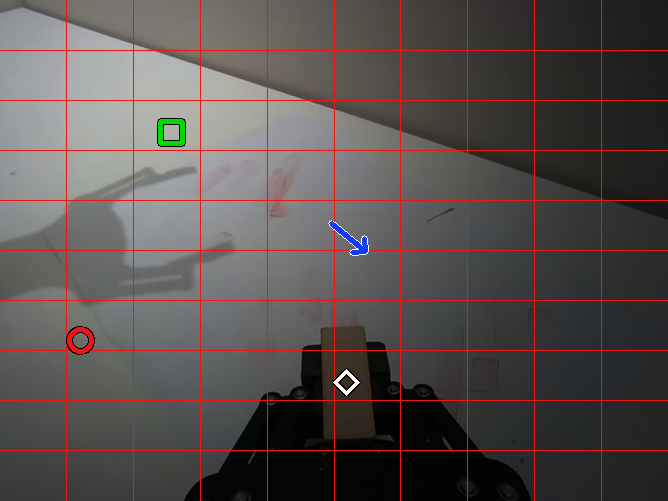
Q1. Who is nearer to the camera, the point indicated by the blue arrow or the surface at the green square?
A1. Pretty sure it's the point indicated by the blue arrow.

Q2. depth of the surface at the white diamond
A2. Depth: 0.144 m.

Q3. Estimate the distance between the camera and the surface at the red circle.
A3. Estimated at 0.213 m.

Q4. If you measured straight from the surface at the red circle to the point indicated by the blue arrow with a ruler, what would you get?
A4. That's roughly 0.164 m.

